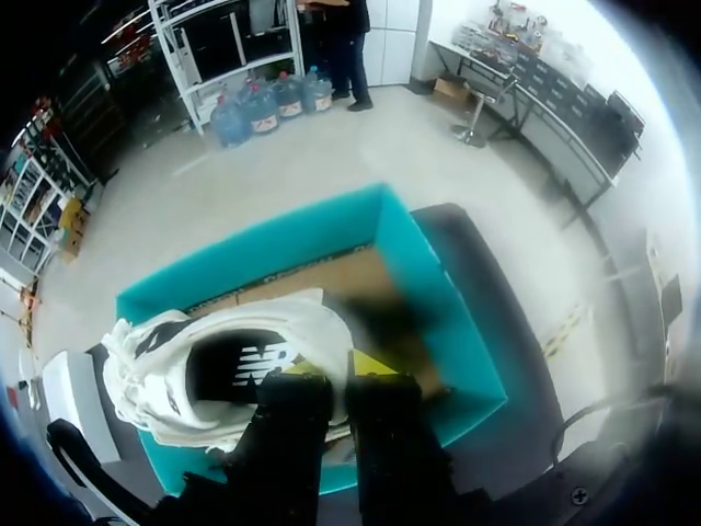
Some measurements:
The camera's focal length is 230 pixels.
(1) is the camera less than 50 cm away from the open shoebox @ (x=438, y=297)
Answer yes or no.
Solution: Yes
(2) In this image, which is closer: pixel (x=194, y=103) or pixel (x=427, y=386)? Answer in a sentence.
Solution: Looking at pixel (x=194, y=103) and pixel (x=427, y=386), the camera sits closer to pixel (x=427, y=386).
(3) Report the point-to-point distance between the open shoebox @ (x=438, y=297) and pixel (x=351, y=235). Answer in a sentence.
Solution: The direct distance between the open shoebox @ (x=438, y=297) and pixel (x=351, y=235) works out to 15.3 cm.
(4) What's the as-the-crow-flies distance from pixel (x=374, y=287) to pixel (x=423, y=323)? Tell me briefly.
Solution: Straight-line distance, pixel (x=374, y=287) to pixel (x=423, y=323): 9.7 cm.
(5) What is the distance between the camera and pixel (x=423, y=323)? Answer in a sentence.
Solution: Along the camera's viewing axis, pixel (x=423, y=323) is 30.9 cm out.
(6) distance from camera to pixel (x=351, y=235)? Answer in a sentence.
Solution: Pixel (x=351, y=235) is at a depth of 33.3 cm.
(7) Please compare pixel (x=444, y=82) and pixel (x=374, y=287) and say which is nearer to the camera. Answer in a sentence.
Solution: Comparing pixel (x=444, y=82) and pixel (x=374, y=287), the smaller distance from the camera belongs to pixel (x=374, y=287).
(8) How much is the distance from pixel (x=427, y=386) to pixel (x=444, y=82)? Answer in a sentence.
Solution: The segment joining pixel (x=427, y=386) and pixel (x=444, y=82) has a length of 274.5 cm.
